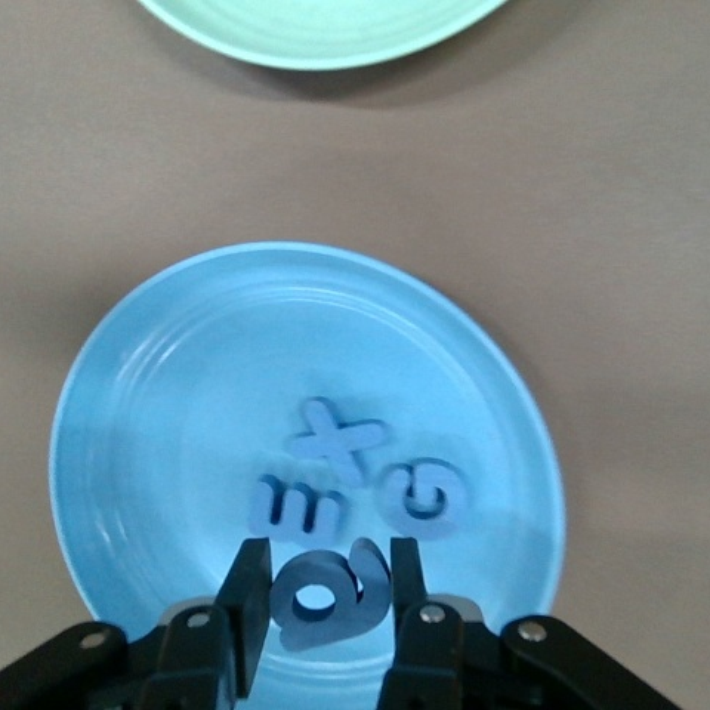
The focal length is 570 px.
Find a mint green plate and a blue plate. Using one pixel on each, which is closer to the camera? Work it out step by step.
Mint green plate: pixel (272, 33), depth: about 20.6 cm
Blue plate: pixel (191, 385), depth: about 24.3 cm
Depths: 20.6 < 24.3
Closer to the camera: mint green plate
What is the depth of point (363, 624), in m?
0.153
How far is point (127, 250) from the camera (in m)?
0.242
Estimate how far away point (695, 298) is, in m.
0.200
